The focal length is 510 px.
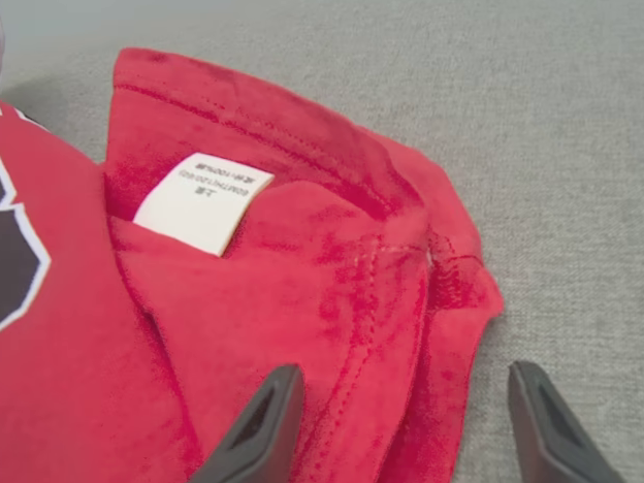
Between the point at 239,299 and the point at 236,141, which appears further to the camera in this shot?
the point at 236,141

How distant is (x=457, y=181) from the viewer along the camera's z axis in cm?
15.5

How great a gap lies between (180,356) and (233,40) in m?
0.237

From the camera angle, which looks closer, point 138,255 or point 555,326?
point 555,326

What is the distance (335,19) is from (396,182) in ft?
0.598

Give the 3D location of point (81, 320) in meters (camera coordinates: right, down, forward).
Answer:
(-0.055, 0.019, 0.125)

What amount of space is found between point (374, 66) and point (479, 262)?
135mm

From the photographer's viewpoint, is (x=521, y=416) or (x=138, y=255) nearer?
(x=521, y=416)

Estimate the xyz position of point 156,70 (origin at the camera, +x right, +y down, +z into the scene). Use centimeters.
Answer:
(-5.4, -5.6, 19.2)

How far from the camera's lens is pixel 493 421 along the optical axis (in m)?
0.100

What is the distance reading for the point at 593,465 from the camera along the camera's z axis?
0.069 m

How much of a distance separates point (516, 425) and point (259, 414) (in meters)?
0.047

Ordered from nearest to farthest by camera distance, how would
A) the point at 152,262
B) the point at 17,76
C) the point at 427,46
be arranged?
the point at 152,262 → the point at 427,46 → the point at 17,76

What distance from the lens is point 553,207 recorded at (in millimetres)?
136

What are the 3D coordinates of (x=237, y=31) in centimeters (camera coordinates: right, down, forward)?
(-4.6, -11.7, 32.4)

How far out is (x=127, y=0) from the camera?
0.781m

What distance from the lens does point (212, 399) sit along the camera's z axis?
0.352 feet

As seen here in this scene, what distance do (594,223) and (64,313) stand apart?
131 millimetres

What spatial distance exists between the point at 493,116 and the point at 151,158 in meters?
0.112

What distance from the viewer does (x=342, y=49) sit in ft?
0.841

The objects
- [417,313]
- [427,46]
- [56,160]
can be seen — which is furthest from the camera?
[427,46]

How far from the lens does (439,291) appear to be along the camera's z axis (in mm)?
118

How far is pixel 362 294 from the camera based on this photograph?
0.118m
